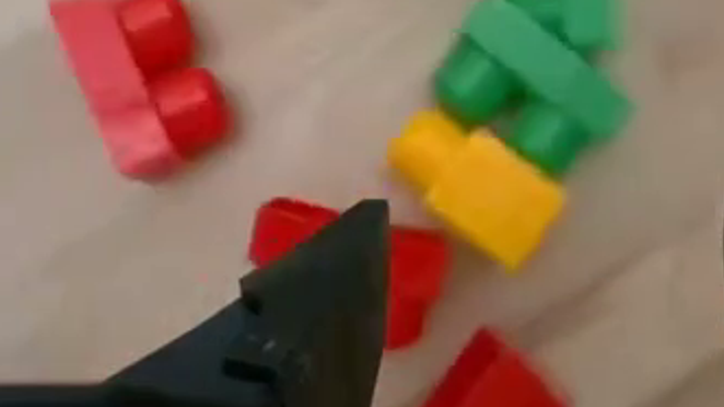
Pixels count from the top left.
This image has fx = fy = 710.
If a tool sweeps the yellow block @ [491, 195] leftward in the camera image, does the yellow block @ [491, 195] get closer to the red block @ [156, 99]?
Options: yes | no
yes
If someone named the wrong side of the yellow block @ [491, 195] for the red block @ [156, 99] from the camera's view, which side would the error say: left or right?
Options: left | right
right
